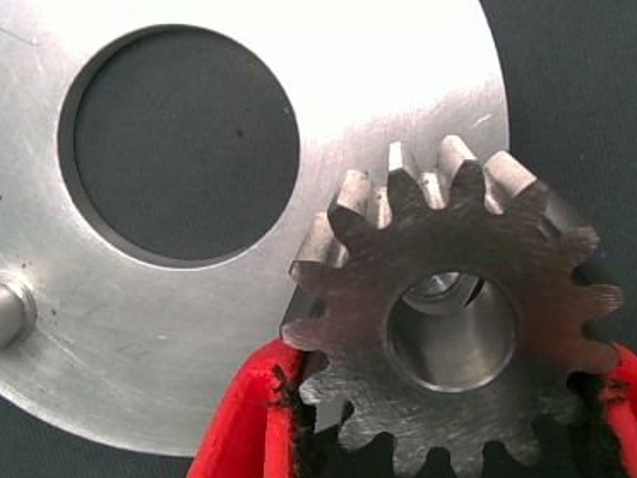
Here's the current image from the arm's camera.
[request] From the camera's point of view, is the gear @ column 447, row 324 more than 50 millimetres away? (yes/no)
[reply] yes
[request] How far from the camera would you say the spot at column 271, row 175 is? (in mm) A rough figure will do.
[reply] roughly 142 millimetres
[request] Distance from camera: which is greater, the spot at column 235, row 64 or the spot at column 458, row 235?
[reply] the spot at column 235, row 64
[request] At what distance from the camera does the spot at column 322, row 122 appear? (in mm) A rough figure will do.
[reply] roughly 135 millimetres
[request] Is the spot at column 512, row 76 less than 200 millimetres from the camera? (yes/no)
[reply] yes
